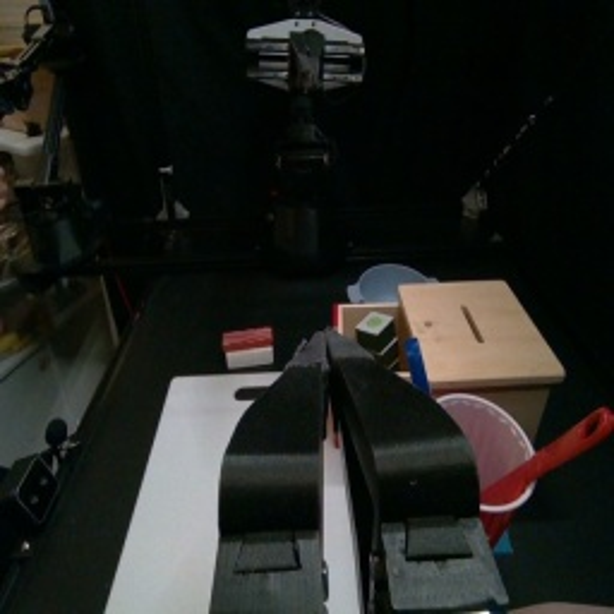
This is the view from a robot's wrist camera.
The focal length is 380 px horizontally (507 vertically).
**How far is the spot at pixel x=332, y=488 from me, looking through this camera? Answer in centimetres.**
42.6 cm.

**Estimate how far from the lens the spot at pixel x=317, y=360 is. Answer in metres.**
0.115 m.

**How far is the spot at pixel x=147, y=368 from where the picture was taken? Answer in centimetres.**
56.7 cm.

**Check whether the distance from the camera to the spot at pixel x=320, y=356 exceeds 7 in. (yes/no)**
No.

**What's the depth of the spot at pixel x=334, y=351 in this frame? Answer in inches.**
4.8 in.

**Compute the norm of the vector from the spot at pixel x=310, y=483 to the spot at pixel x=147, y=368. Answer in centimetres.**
55.6 cm.

